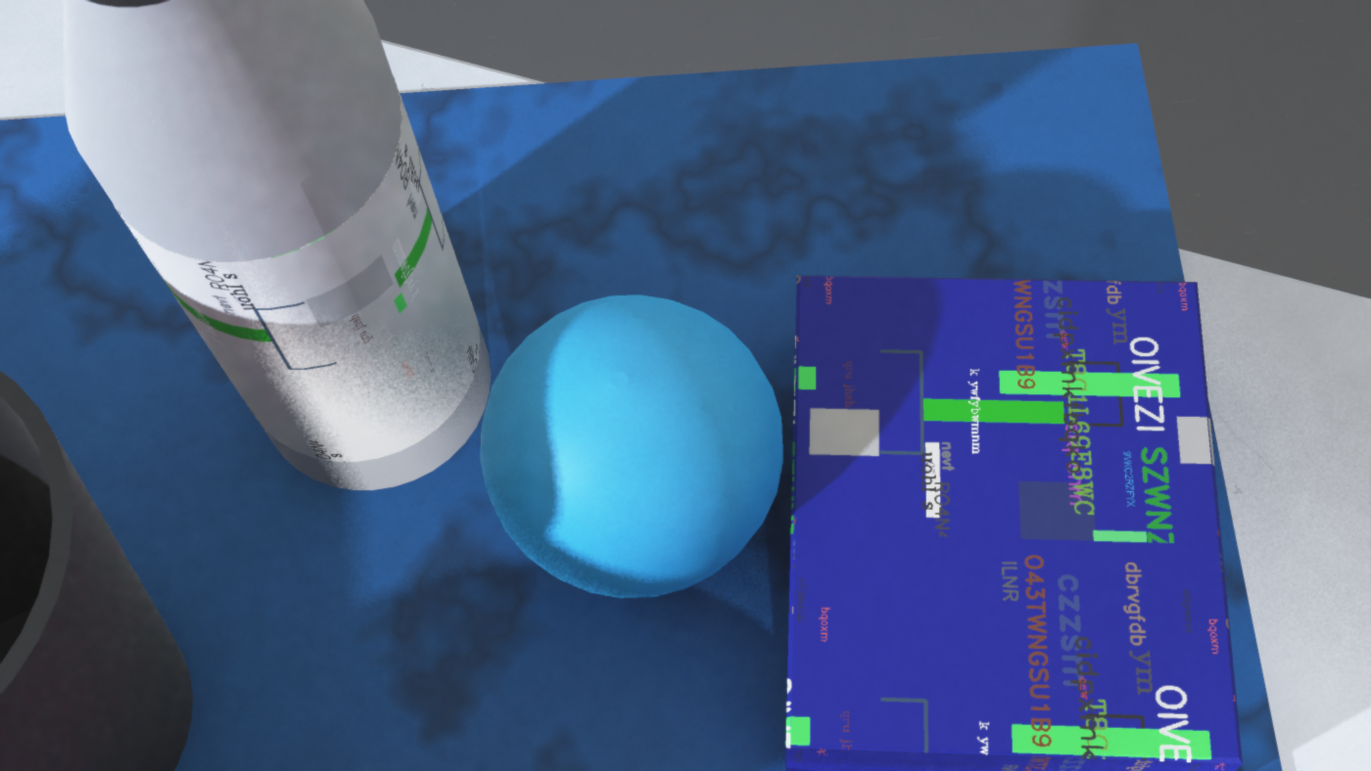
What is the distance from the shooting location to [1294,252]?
130.8 cm

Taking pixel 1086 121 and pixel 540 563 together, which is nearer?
pixel 540 563

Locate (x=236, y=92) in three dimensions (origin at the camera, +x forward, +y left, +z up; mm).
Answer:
(239, 63, 41)

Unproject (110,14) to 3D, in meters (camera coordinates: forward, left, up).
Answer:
(0.229, 0.078, 0.050)

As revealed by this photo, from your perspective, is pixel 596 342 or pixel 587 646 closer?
pixel 596 342

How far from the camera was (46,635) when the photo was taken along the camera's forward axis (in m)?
0.24

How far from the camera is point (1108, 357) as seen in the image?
32.4cm

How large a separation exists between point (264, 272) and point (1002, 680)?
143mm

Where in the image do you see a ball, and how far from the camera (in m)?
[632,446], 0.291 m

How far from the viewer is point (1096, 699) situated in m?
0.29

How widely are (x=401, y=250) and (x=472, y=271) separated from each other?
0.276 ft

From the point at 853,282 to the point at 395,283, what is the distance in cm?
9.3

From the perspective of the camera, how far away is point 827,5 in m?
1.43

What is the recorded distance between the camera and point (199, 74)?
0.772 feet

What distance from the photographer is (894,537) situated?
310 mm

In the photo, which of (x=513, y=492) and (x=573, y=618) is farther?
(x=573, y=618)

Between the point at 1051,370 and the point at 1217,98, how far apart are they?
1.13m

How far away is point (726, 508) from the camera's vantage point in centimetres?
29.9
